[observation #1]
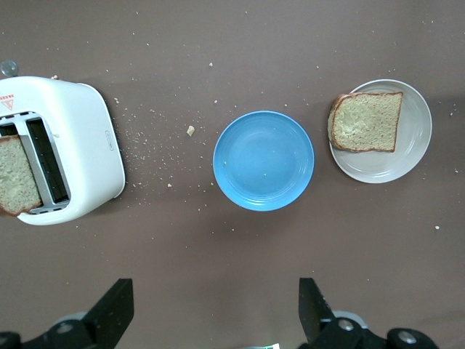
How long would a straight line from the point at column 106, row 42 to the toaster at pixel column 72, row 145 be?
0.235 m
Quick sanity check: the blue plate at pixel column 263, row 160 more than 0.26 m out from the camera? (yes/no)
yes
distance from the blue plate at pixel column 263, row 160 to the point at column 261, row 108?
0.103 m
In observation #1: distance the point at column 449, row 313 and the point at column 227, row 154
0.630 m
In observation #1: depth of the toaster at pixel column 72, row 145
0.413 m
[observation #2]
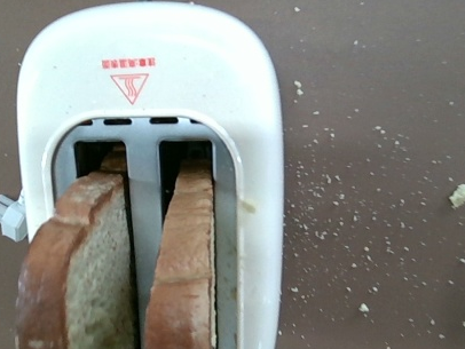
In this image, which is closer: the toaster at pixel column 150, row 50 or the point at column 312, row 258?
the toaster at pixel column 150, row 50
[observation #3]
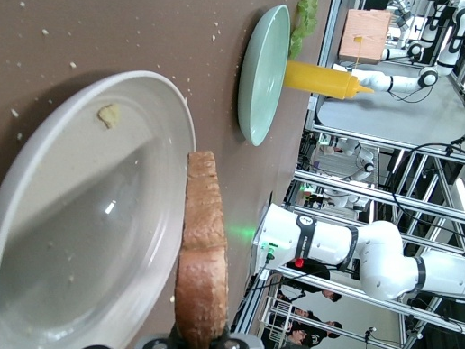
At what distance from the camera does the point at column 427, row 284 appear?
0.870 m
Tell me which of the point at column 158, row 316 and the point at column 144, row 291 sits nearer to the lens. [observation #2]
the point at column 158, row 316
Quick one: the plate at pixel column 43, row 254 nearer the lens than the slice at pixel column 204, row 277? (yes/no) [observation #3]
no
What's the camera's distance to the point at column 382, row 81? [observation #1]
0.520 m
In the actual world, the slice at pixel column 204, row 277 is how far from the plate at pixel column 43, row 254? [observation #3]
0.114 m
